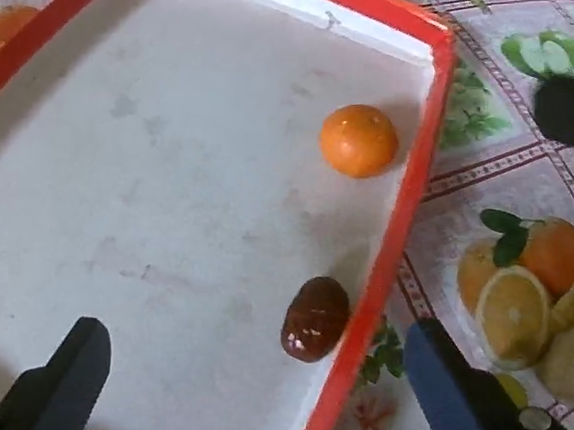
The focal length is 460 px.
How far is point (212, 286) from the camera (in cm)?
17.4
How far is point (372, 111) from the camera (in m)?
0.192
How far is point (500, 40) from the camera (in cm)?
26.5
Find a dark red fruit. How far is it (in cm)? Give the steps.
Location: (315, 320)
Edges: (296, 358), (335, 280)
Size in the image = √((335 − 296)² + (358 − 280)²) = 87 px
True size ≈ 3.1 cm
Distance from the camera = focal length × true size / size in the image = 460 × 3.1 / 87 = 16.4 cm
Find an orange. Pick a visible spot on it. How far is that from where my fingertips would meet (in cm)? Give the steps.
Where the fingertips would meet: pixel (255, 319), depth ≈ 13.1 cm
Orange: pixel (358, 149), depth ≈ 18.4 cm
Forward = object depth − fingertip depth = 18.4 − 13.1 = 5.3 cm
Right of the fingertips ≈ 4.2 cm
Down from the fingertips ≈ -5.5 cm
Total distance = √(forward² + right² + down²) = √(5.3² + 4.2² + (-5.5)²) = 8.7 cm
